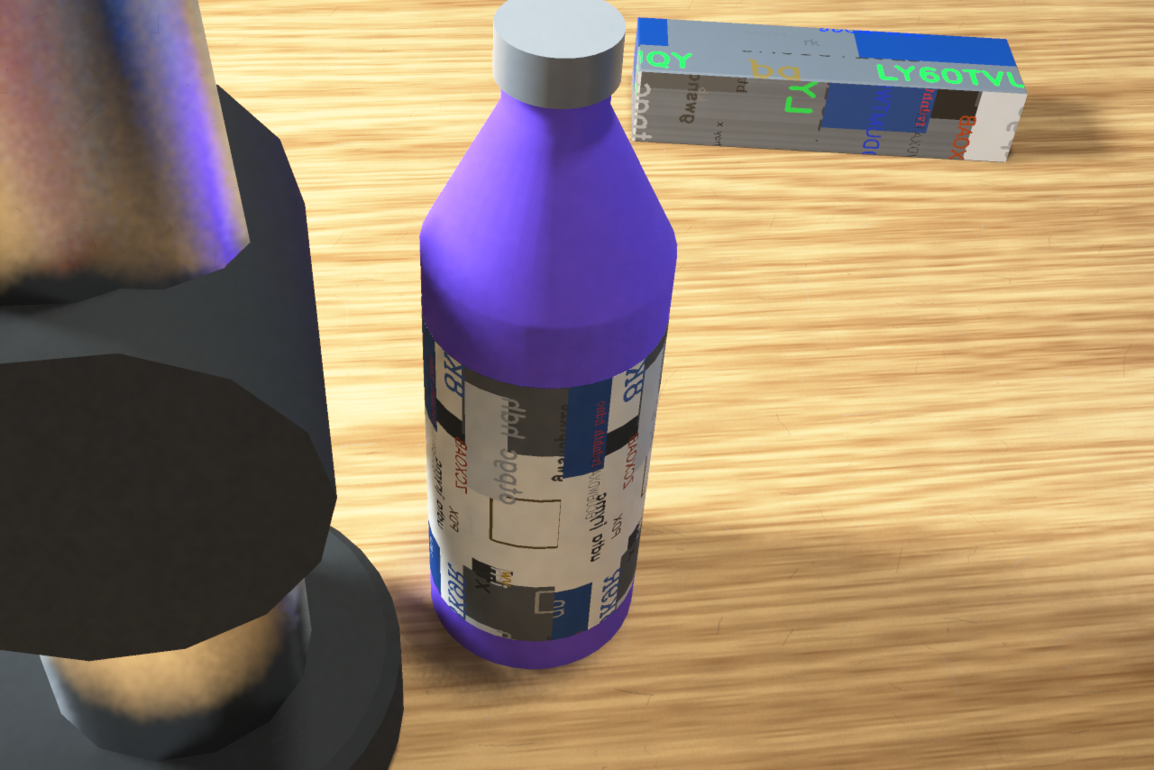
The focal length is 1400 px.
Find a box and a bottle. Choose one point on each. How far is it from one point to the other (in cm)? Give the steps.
Box: at (824, 90), depth: about 62.2 cm
Bottle: at (543, 348), depth: about 34.0 cm
Offset across the image: about 17.0 cm
Depth offset = 62.2 - 34.0 = 28.2 cm
Straight-line distance = sqrt(offset across the image^2 + depth offset^2) = sqrt(17.0^2 + 28.2^2) = 32.9 cm
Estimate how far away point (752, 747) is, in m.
0.421
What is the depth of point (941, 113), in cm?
62.9
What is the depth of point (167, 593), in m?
0.298
